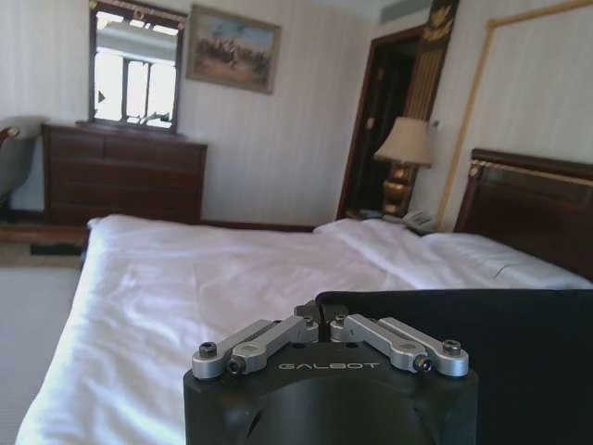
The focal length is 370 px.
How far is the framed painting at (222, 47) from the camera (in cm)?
325.4
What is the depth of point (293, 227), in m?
3.94
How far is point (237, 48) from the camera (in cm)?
325.1
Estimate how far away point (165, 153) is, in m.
2.87
